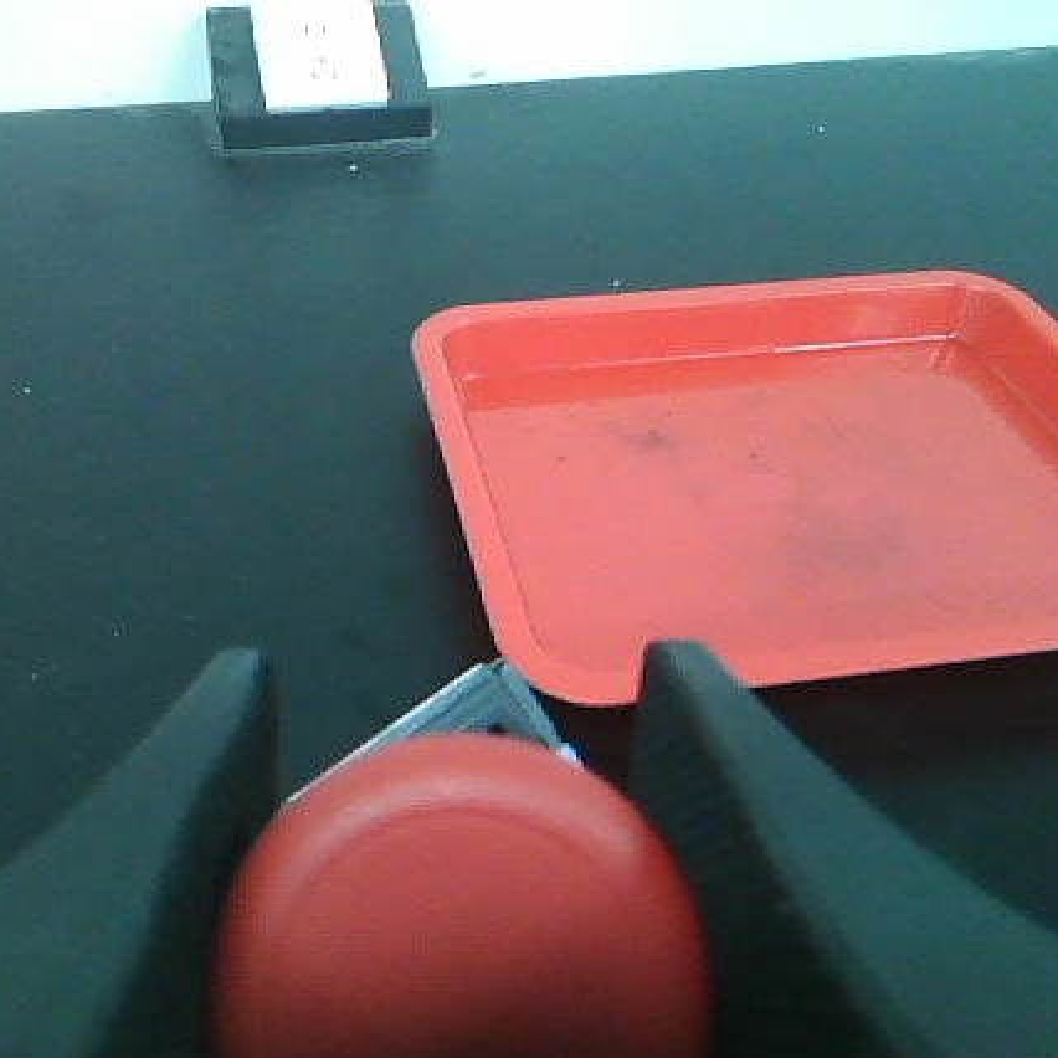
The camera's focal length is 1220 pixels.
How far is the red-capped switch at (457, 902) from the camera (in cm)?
9.5
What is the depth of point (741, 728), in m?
0.10
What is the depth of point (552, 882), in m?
0.09
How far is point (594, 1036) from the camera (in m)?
0.09
